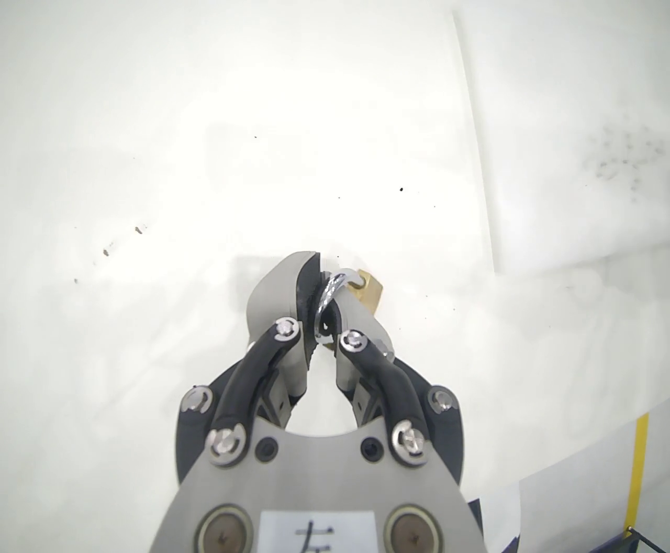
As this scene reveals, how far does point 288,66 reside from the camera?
6.00 inches

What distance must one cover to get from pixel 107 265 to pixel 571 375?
1.177 feet

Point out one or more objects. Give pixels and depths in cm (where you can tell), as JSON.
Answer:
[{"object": "white table", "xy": [209, 156], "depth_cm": 15.0}, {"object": "brass lock", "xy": [369, 291]}]

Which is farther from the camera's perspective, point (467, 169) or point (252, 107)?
point (467, 169)

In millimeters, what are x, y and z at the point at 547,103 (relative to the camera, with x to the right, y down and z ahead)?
(170, -132, 177)

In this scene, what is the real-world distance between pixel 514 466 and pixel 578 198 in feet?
0.754

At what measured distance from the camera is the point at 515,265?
183mm

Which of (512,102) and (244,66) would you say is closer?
(244,66)

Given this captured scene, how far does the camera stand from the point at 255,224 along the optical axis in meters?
0.157

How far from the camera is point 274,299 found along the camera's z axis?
3.50 inches

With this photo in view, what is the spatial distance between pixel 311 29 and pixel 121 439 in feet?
0.971

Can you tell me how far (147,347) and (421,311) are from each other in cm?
18.3

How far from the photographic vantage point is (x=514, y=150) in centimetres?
17.5

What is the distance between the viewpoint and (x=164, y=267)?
5.97 inches

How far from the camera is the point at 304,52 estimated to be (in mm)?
153

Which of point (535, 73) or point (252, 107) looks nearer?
point (252, 107)

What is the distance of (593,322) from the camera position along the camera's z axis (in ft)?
0.649

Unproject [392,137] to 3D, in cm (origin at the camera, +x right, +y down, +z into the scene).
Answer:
(4.5, -9.2, 16.4)
